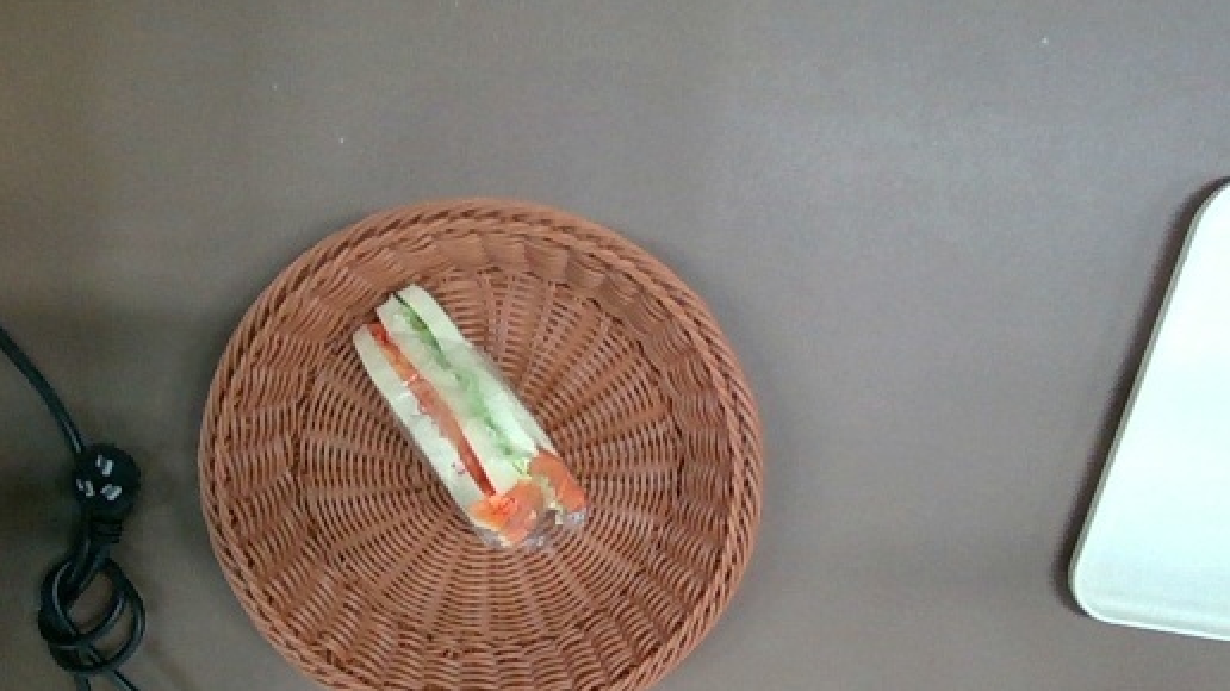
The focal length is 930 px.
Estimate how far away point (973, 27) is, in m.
0.477
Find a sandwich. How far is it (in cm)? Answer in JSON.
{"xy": [470, 422], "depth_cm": 42.4}
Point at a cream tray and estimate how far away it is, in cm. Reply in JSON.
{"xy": [1221, 444], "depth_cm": 53.6}
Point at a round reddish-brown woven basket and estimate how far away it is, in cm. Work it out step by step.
Position in the image: (303, 587)
Endpoints: (201, 468), (761, 468)
Size in the image = 761 - 201 = 560 px
Real size ≈ 29.2 cm
Depth = focal length · real size / size in the image = 930 · 29.2 / 560 = 48.5 cm
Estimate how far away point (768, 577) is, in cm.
55.8
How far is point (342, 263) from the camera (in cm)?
45.3
